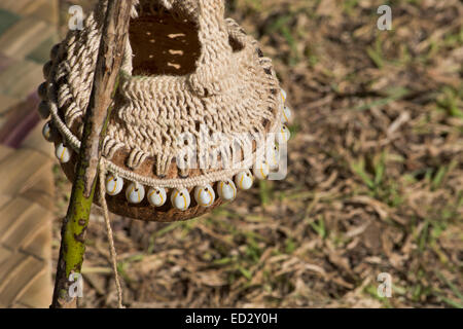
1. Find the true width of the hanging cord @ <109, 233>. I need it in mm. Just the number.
3
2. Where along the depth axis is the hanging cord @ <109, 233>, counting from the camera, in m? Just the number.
0.601
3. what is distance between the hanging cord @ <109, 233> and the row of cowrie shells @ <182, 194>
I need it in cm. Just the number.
5.5
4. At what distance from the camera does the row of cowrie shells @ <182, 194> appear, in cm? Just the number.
61.9
